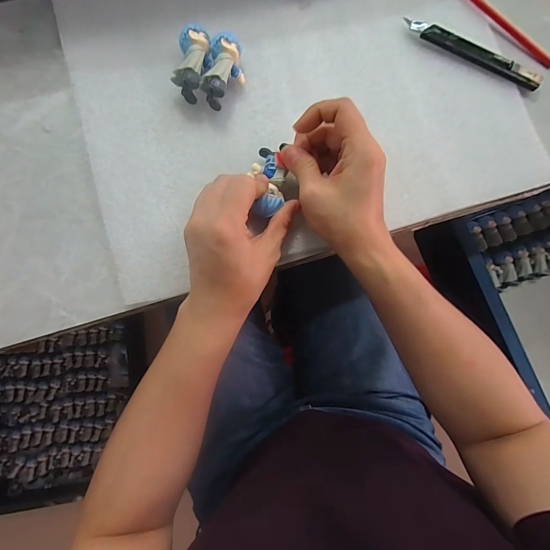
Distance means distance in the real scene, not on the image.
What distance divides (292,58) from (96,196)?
0.731ft

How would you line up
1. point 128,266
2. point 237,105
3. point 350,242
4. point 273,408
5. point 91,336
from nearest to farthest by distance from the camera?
point 350,242, point 128,266, point 237,105, point 273,408, point 91,336

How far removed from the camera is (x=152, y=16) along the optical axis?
31.6 cm

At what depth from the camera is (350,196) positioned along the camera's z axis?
9.20 inches

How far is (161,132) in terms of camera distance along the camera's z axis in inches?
11.75

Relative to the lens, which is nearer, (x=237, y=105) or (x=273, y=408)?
(x=237, y=105)

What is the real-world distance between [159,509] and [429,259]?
506 millimetres

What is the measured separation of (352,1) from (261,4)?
0.300 ft

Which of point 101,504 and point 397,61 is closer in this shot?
point 101,504

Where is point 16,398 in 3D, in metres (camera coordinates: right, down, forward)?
(-0.704, 0.336, 0.891)

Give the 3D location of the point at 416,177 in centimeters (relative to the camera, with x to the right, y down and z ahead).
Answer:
(12.9, -8.9, 30.9)

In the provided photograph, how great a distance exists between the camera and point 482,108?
329 millimetres

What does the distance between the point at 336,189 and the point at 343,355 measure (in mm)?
278

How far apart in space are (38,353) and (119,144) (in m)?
0.86

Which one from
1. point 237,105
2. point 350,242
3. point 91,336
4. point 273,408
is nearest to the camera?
point 350,242

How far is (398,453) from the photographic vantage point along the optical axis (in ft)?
1.04

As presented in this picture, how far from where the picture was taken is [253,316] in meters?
0.48

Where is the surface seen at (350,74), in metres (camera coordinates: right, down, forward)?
(0.073, -0.194, 0.325)

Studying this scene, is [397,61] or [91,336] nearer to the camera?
[397,61]

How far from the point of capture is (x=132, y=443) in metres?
0.25

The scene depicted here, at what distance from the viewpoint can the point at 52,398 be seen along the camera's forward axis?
89.6cm

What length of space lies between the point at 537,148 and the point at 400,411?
33.1 cm

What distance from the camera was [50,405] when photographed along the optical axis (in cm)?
89.5
